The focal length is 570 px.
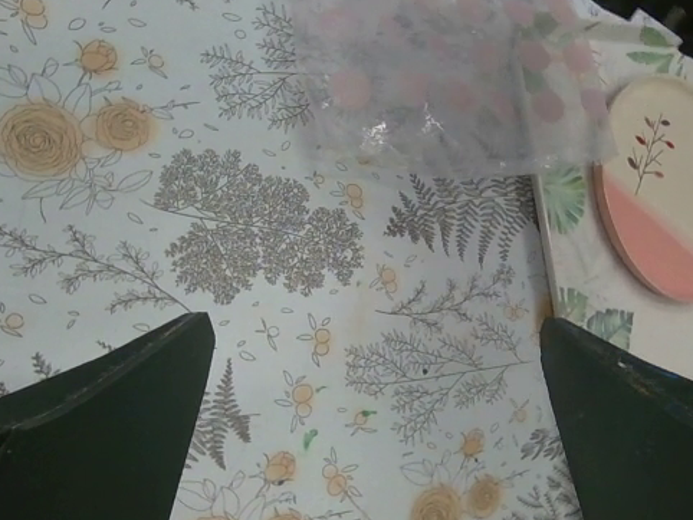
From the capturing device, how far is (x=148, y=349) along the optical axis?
11.7 cm

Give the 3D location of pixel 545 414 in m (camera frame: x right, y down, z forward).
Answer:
(0.152, 0.118, 0.420)

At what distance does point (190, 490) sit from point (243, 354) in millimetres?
78

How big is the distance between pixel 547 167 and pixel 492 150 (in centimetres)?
5.2

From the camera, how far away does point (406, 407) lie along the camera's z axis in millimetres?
370

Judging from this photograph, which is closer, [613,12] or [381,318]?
[613,12]

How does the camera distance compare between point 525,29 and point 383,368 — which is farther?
point 525,29

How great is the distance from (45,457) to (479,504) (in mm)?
364

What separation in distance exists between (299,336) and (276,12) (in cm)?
20.6

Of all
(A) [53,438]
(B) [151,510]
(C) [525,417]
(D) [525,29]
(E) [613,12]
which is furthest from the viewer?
(D) [525,29]

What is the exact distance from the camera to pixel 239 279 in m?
0.333

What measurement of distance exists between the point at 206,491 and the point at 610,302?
33.8cm

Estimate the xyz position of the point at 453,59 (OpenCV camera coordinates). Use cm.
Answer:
(8.0, -15.0, 41.8)

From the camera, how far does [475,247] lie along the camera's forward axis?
0.408 m

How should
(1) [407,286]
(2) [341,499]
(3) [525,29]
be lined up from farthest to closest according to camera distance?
1. (3) [525,29]
2. (1) [407,286]
3. (2) [341,499]

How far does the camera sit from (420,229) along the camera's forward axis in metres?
0.390

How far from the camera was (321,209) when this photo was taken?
36.0 cm

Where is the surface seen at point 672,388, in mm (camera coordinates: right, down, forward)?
(55, 22, 91)

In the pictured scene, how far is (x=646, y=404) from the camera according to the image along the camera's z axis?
0.290 feet

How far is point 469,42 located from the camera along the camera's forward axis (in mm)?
426

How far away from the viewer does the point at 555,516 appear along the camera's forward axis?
1.359 feet

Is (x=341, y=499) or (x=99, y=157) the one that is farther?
(x=341, y=499)

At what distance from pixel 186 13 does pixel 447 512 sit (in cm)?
35.7
